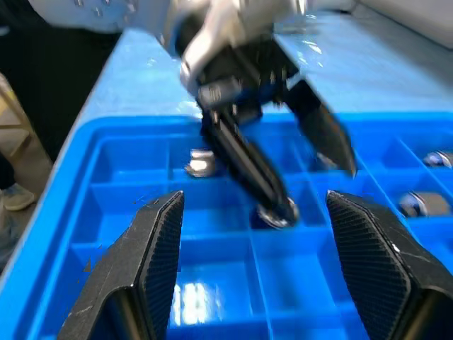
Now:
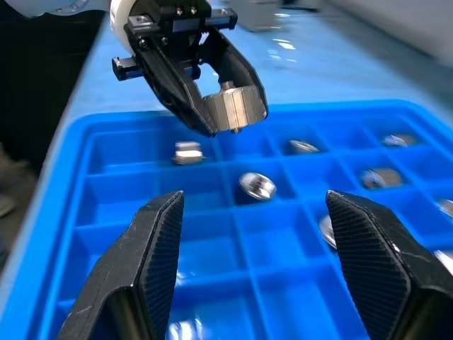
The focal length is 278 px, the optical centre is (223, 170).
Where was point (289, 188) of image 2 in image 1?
[314, 212]
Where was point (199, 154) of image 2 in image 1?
[214, 166]
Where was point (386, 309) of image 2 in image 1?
on the gripper
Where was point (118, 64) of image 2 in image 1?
moved
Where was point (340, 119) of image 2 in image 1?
[375, 132]
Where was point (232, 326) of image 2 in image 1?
out of view
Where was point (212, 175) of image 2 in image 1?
[228, 191]
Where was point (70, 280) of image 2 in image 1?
[58, 309]
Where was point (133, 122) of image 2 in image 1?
[144, 128]
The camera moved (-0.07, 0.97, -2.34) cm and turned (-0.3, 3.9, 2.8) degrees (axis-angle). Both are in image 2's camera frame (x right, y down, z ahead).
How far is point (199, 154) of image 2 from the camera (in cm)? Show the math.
Same point in image 1: (214, 166)
Lens distortion: small
Corrected for the turn = (214, 166) rotated by (0.3, -3.9, -2.8) degrees = (195, 165)
Disparity in y = 165 - 154 = 11 px
Pixels from centre = 165 - 170 = -5 px
Depth = (focal length * move down - pixels from centre * move ahead) / disparity = (278 * 0.97 - (-5) * (-2.34)) / 11 = (269.66 - 11.7) / 11 = 257.96 / 11 = 23.5 cm
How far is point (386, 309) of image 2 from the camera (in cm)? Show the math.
Same point in image 1: it moves with the camera, so can't triangulate
Depth ~ 6.7 cm
